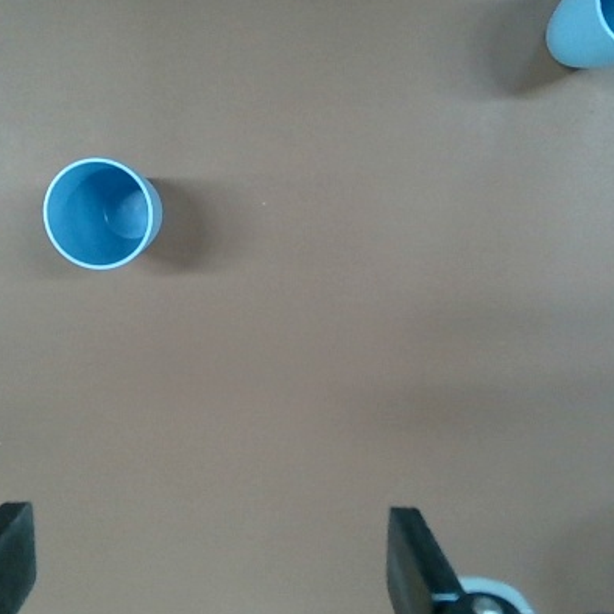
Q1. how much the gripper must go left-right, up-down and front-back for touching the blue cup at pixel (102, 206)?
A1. 11.9 cm left; 10.0 cm up; 37.3 cm forward

